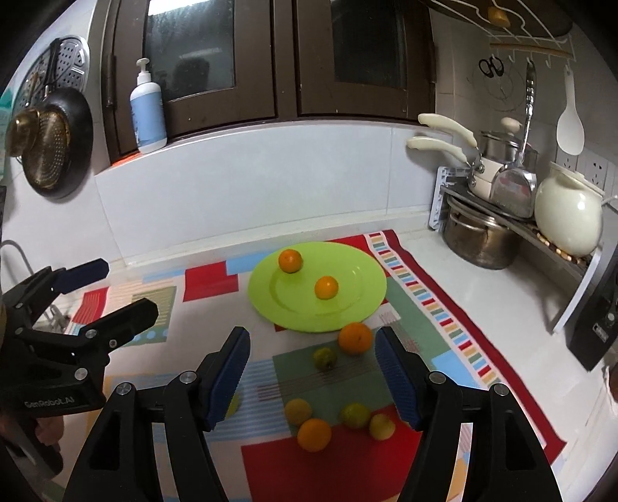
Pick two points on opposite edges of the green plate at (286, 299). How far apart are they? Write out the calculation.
True size ~ 21.7 cm
Opposite edges: (248, 287), (386, 287)
Apparent size = 386 - 248 = 138 px
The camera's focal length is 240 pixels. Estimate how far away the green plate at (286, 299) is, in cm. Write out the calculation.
Distance = focal length * true size / apparent size = 240 * 21.7 / 138 = 37.7 cm
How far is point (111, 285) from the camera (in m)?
0.387
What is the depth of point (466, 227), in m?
0.404
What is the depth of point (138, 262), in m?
0.403
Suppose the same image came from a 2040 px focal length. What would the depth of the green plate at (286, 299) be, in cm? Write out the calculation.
Distance = focal length * true size / apparent size = 2040 * 21.7 / 138 = 320.8 cm
